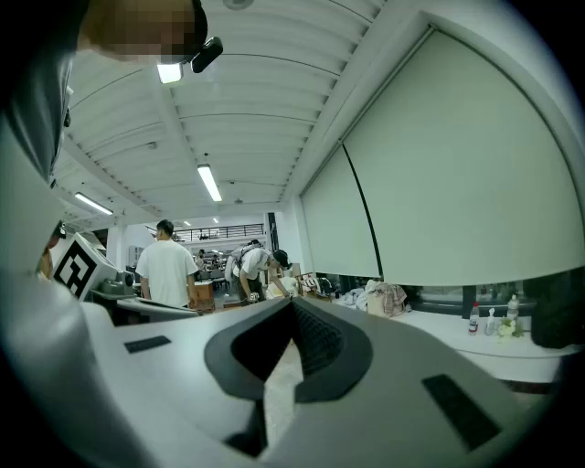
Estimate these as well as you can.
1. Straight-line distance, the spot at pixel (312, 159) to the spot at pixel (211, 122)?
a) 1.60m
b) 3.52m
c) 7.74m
a)
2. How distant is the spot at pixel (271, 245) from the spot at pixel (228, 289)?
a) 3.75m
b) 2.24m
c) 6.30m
b)
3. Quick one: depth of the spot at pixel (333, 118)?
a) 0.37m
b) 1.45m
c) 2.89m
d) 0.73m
b)
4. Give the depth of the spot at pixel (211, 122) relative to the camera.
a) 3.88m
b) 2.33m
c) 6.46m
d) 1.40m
d)
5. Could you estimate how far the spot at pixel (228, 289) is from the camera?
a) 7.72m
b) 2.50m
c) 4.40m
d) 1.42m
c)
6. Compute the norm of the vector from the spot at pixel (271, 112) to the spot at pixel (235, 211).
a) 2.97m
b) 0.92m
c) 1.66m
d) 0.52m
a)
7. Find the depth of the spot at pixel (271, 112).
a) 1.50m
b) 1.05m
a)
